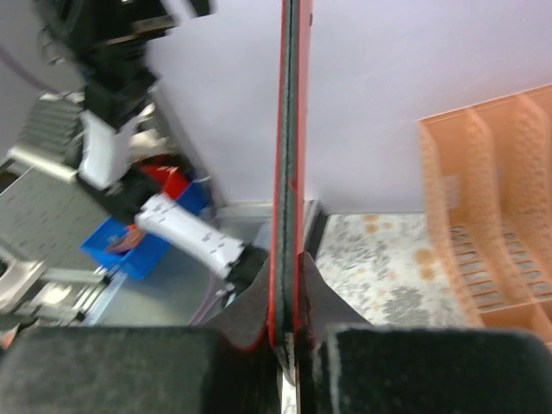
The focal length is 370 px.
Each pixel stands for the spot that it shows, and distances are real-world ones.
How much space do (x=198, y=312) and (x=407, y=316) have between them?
0.435m

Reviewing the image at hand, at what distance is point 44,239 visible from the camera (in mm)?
2159

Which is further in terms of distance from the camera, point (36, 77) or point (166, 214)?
point (36, 77)

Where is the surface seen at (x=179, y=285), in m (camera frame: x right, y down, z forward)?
(-0.230, 0.188, 0.904)

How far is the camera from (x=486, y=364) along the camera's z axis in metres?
0.030

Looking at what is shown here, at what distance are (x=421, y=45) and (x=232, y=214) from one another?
2.063 feet

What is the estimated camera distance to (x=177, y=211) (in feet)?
2.274

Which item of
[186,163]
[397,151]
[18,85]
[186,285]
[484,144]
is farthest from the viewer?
[18,85]

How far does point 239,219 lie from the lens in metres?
1.012

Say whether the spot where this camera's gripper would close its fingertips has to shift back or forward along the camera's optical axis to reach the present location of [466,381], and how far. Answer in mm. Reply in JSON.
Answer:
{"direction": "back", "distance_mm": 119}

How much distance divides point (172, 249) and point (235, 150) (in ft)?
1.050

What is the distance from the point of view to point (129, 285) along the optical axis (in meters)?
0.965

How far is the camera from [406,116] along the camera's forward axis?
0.722 metres

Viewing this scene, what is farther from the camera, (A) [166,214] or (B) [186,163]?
(B) [186,163]

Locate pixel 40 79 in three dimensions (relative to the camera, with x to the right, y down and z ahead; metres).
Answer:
(-1.339, -0.723, 2.168)

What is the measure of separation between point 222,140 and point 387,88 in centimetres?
41.3

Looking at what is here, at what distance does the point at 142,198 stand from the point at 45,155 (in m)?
0.356

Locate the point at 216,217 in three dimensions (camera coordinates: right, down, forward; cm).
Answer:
(-16.4, 3.0, 105.3)

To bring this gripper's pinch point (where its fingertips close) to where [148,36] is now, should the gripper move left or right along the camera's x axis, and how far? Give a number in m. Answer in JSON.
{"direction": "left", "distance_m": 0.134}

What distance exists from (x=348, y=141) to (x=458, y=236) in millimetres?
301

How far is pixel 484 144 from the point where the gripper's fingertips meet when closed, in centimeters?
53.3

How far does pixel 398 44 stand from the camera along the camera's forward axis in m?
0.633

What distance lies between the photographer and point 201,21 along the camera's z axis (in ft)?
2.360

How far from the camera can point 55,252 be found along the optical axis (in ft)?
7.242

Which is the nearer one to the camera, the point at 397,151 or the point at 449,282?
the point at 449,282

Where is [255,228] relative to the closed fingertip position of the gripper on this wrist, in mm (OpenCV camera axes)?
(-57, 37, 815)

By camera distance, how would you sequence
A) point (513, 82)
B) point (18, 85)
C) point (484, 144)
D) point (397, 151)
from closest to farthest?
point (484, 144), point (513, 82), point (397, 151), point (18, 85)
